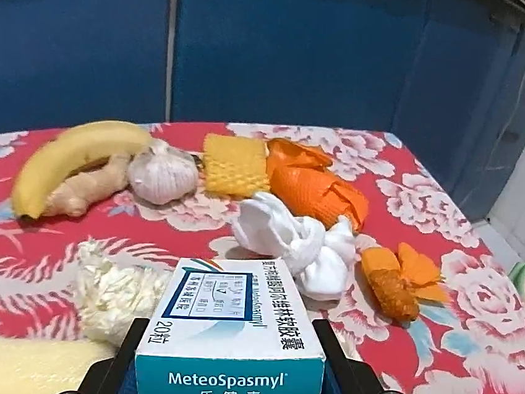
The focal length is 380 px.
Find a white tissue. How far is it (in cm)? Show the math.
Position in the image: (320, 256)
Edges: (232, 228), (352, 265)
Size in pixels = sqrt((352 - 232)^2 + (265 - 228)^2) = 126 px
Real size ≈ 8.4 cm
Depth = focal length * real size / size in pixels = 380 * 8.4 / 126 = 25.3 cm
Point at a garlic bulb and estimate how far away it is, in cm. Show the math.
Position in the image: (162, 173)
Edges: (132, 160), (194, 190)
Size in pixels = sqrt((194 - 132)^2 + (190 - 160)^2) = 69 px
Real size ≈ 5.4 cm
Depth = focal length * real size / size in pixels = 380 * 5.4 / 69 = 29.7 cm
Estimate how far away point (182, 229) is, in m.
0.278
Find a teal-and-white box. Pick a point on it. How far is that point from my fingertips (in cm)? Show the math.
Where the fingertips would meet: pixel (233, 329), depth ≈ 13.1 cm
Teal-and-white box: pixel (227, 343), depth ≈ 9.6 cm
Forward = object depth - fingertip depth = 9.6 - 13.1 = -3.5 cm
Right of the fingertips ≈ -0.1 cm
Down from the fingertips ≈ -0.5 cm
Straight-line distance = sqrt(forward^2 + right^2 + down^2) = sqrt((-3.5)^2 + (-0.1)^2 + (-0.5)^2) = 3.5 cm
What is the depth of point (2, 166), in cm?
31.4
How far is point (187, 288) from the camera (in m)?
0.136
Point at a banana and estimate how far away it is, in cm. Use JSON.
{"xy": [83, 145], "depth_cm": 30.1}
